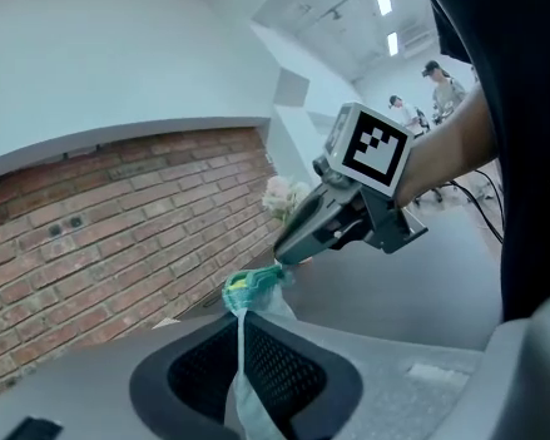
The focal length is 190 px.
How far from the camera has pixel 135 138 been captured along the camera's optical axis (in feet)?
1.921

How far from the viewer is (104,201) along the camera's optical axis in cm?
47.3

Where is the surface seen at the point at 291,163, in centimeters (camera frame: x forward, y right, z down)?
(113.3, 10.4, -34.1)

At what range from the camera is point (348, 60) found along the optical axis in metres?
3.243

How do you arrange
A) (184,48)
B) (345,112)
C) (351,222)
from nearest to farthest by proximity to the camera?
(345,112), (351,222), (184,48)

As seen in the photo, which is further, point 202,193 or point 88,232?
point 202,193

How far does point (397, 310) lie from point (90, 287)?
2.540 feet

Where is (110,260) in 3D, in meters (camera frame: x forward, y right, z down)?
(0.456, -0.509, 0.133)

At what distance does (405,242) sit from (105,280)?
72.4 cm

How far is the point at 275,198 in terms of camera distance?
1.768 feet

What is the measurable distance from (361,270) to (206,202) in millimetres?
633

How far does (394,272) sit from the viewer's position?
410 millimetres

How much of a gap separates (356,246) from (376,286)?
238mm

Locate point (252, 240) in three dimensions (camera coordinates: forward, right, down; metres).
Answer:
(0.922, -0.109, 0.099)

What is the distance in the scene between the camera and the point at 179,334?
0.231ft

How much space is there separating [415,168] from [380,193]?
0.047 m

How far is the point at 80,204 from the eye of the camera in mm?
412

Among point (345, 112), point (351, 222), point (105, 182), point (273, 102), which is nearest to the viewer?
point (345, 112)

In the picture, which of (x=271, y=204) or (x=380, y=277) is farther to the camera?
(x=271, y=204)

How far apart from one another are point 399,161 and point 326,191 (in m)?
0.089

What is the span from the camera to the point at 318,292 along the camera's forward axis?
461 mm

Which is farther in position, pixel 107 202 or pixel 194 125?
pixel 194 125

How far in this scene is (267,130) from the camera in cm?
112.1
